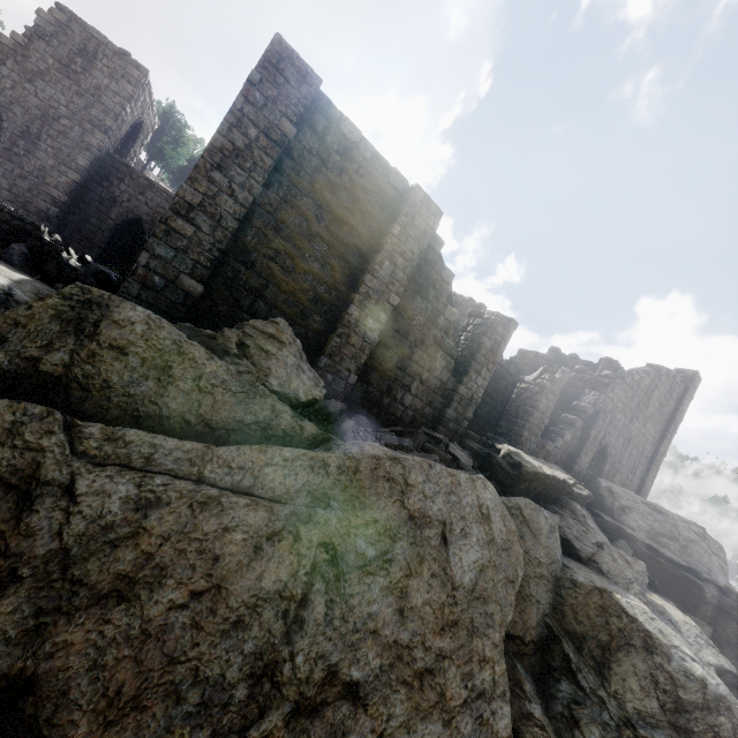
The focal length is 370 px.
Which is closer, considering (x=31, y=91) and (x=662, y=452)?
(x=31, y=91)

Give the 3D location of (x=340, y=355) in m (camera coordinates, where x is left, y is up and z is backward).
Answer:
(0.80, 0.37, -10.43)

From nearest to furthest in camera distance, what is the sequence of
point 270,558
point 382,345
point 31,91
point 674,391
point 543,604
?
point 270,558, point 543,604, point 382,345, point 31,91, point 674,391

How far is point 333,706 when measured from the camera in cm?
518

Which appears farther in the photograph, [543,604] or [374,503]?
[543,604]

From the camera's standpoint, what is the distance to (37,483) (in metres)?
4.49

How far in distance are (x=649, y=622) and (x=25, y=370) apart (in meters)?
12.6

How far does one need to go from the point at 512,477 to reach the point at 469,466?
4.04 feet

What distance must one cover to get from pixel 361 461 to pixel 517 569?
4.18 metres

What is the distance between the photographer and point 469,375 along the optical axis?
1337 centimetres

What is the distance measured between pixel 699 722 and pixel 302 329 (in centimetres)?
1149

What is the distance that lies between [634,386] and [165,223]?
24026 millimetres

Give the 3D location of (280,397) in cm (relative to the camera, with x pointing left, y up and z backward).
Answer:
(175, -56, -732)

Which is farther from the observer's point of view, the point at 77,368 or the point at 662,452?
the point at 662,452

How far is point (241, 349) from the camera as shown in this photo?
7.23m

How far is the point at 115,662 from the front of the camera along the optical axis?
166 inches

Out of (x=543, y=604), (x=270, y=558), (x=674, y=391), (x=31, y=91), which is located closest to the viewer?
(x=270, y=558)

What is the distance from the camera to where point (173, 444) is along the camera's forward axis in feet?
18.0

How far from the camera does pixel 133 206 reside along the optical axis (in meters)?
20.8

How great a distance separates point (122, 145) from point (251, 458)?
84.9 ft

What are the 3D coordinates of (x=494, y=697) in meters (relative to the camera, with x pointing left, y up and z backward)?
(-2.14, -5.62, -6.32)

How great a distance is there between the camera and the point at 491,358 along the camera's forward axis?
1380 centimetres

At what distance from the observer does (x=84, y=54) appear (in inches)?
721
